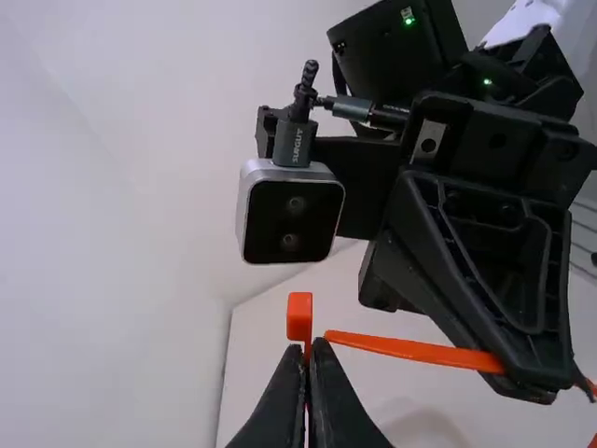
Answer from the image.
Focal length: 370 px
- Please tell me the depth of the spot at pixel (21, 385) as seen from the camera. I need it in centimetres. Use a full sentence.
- Relative to the camera, the spot at pixel (21, 385) sits at a depth of 41.2 cm.
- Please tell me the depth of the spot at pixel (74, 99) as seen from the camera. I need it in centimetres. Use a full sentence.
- Relative to the camera, the spot at pixel (74, 99) sits at a depth of 79.0 cm.
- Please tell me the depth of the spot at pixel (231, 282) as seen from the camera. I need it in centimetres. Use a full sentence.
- Relative to the camera, the spot at pixel (231, 282) sits at a depth of 100.6 cm.
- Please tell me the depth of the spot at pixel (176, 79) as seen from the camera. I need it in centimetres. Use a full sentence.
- Relative to the camera, the spot at pixel (176, 79) sits at a depth of 79.7 cm.
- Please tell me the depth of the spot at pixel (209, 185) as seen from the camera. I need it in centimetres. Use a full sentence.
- Relative to the camera, the spot at pixel (209, 185) sits at a depth of 89.5 cm.
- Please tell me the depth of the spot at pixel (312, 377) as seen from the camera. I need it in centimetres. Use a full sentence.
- Relative to the camera, the spot at pixel (312, 377) sits at a depth of 8.2 cm.
